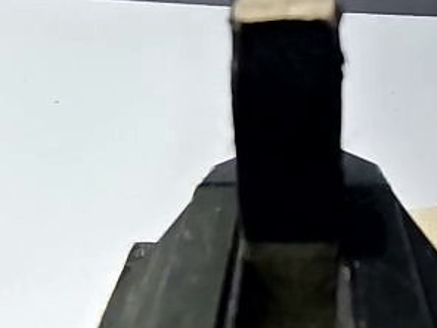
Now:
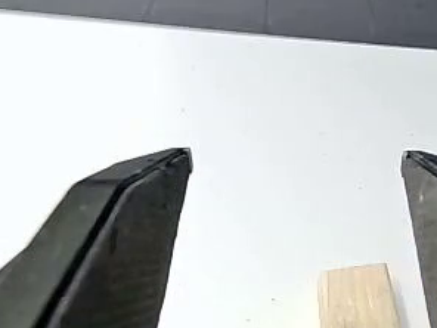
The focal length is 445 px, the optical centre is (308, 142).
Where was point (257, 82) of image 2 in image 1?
hidden
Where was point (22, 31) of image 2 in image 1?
[90, 10]
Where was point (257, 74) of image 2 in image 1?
hidden
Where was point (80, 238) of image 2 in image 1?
on the gripper
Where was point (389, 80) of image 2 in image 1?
out of view
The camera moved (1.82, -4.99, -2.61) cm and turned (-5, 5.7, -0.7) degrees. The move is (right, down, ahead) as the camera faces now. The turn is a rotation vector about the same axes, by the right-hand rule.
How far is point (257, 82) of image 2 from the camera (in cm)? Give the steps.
Same point in image 1: hidden, so can't triangulate
Estimated depth ≈ 34.3 cm
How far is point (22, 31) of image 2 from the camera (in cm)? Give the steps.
Same point in image 1: (90, 10)
Lens distortion: small
Without the rotation = (90, 10) rotated by (5, -5.7, 0.7) degrees = (26, -46)
Parallax in y = -46 - 31 = -77 px
Pixels from centre = -46 - 142 = -188 px
Depth = (focal length × move down - pixels from centre × move ahead) / parallax = (445 × (-4.99) - (-188) × (-2.61)) / (-77) = (-2220.55 - 490.68) / (-77) = -2711.23 / (-77) = 35.2 cm
